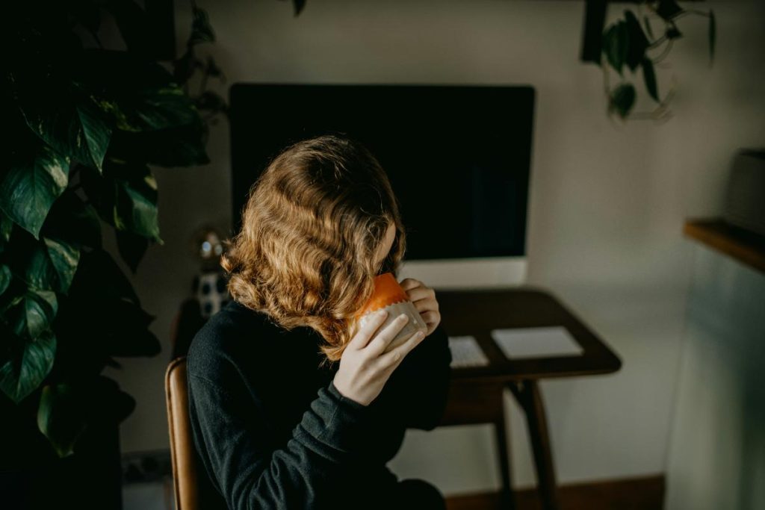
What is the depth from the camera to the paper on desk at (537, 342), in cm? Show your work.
Edges: (498, 344), (576, 340)
Physical size parallel to the image plane ≈ 18.1 cm
Size in the image = √((576 - 498)² + (344 - 340)²) = 78 px
Focal length ≈ 630 px
Depth = focal length × physical size / size in the image = 630 × 18.1 / 78 = 146.2 cm
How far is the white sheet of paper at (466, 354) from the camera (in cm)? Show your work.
Edges: (451, 359), (487, 359)
Physical size parallel to the image plane ≈ 7.9 cm
Size in the image = 487 - 451 = 36 px
Depth = focal length × physical size / size in the image = 630 × 7.9 / 36 = 138.2 cm
